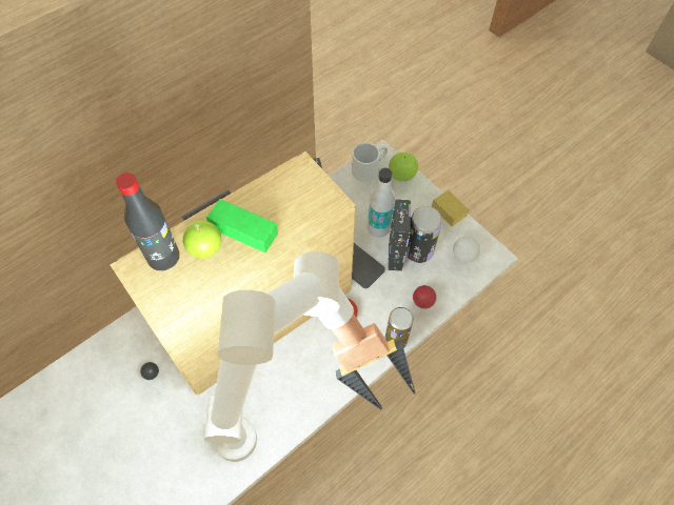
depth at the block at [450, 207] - 5 feet
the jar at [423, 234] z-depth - 5 feet
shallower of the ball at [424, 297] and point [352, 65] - the ball at [424, 297]
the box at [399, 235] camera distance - 4 feet
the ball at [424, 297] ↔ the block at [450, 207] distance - 1 foot
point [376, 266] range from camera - 5 feet
